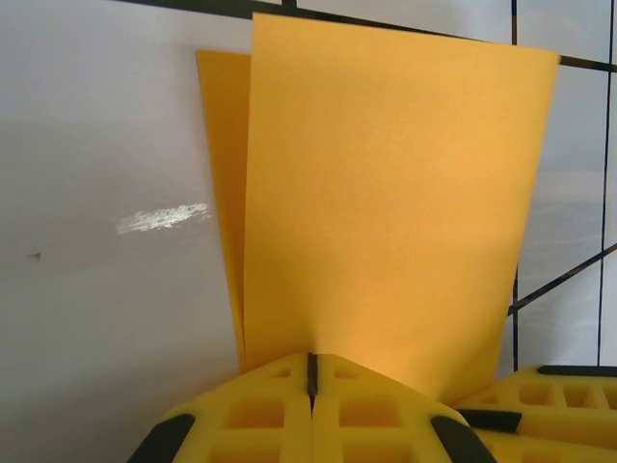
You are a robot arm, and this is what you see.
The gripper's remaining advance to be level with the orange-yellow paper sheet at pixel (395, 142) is 1.1 in.
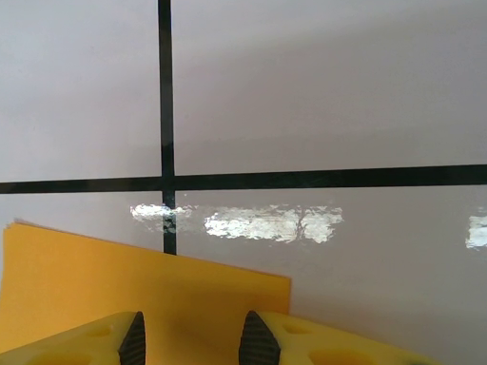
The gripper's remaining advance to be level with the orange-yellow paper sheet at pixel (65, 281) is 1.0 in.
